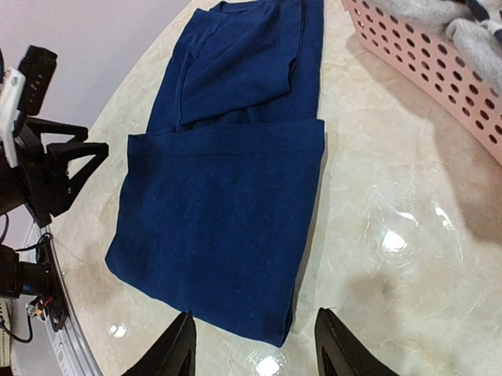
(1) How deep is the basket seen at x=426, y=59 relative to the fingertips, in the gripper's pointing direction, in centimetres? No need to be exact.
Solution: 12 cm
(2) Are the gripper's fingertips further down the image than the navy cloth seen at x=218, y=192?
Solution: yes
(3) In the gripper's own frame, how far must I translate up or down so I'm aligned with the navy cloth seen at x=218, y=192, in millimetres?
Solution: 22 mm down
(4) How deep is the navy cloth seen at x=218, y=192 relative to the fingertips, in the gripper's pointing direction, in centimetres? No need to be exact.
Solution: 16 cm
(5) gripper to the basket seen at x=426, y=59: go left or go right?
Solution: right
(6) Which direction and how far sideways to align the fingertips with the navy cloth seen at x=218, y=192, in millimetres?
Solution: 32 mm to the left
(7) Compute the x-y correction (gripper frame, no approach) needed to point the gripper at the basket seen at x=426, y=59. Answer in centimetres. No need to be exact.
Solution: 13 cm to the right; 11 cm up
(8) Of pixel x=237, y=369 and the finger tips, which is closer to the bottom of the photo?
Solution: pixel x=237, y=369
